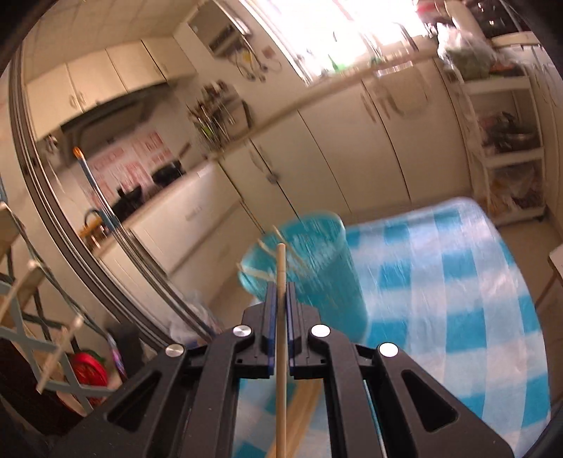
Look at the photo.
Estimate the real-world distance between pixel (x=151, y=296) and pixel (x=242, y=229). Report lengths in metres. Digits only. 0.794
What's the depth to pixel (x=307, y=386)? Report lengths in metres. Digits only. 0.237
Which is at less depth: pixel (x=242, y=229) or pixel (x=151, y=296)? pixel (x=151, y=296)
I want to know how far pixel (x=112, y=307) is from pixel (x=195, y=126). Report lengths in metres. Digits only. 1.866
pixel (x=112, y=307) or pixel (x=438, y=268) nearer to camera pixel (x=438, y=268)
Camera distance of pixel (x=336, y=195)? Report lengths in metres. Digits only. 1.200
Estimate how far from the lens pixel (x=195, y=126) is. Report lengths in metres. Digits only. 1.744
What distance is there between pixel (x=336, y=195) and pixel (x=307, y=386)? Report lengths in metres. Digits only. 1.093
